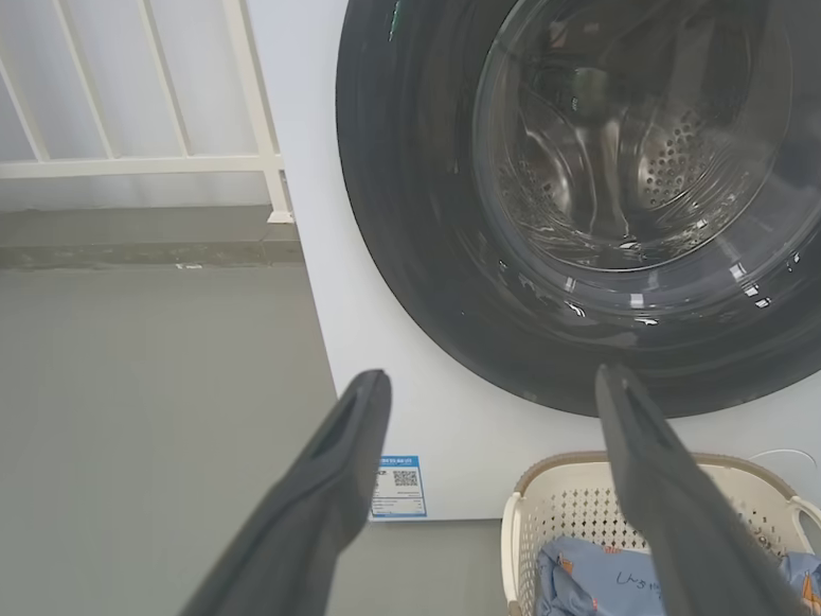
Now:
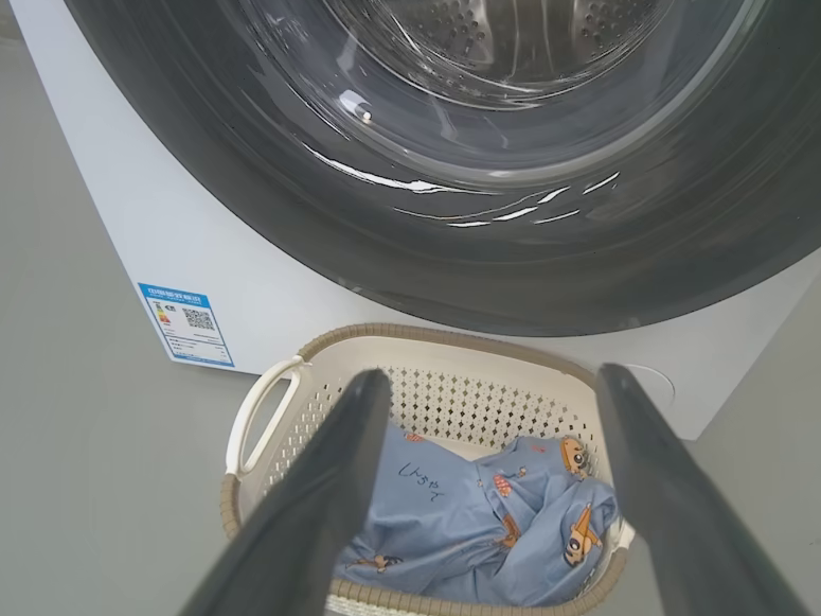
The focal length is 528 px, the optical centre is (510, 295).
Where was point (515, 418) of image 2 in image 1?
hidden
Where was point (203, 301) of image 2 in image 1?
[414, 461]
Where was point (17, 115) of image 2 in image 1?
[145, 327]
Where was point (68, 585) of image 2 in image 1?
out of view
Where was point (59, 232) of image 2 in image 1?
[221, 425]
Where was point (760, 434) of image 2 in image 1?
out of view
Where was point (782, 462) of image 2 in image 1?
out of view
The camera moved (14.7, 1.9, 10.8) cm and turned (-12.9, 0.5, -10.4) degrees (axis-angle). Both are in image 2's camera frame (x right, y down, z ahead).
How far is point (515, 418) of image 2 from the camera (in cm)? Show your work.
Same point in image 1: hidden, so can't triangulate
Estimated depth ≈ 49.7 cm
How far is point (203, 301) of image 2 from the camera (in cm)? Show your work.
Same point in image 1: (414, 461)
Lens distortion: small
With the camera's turn undone = (414, 461) rotated by (12.9, -0.5, 10.4) degrees = (396, 318)
Parallax in x = 396 − 203 = 193 px
Pixels from centre = 396 − 510 = -114 px
Depth = (focal length × move right − pixels from centre × move ahead) ÷ parallax = (528 × 14.7 − (-114) × 10.8) ÷ 193 = (7761.6 − (-1231.2)) ÷ 193 = 8992.8 ÷ 193 = 46.6 cm
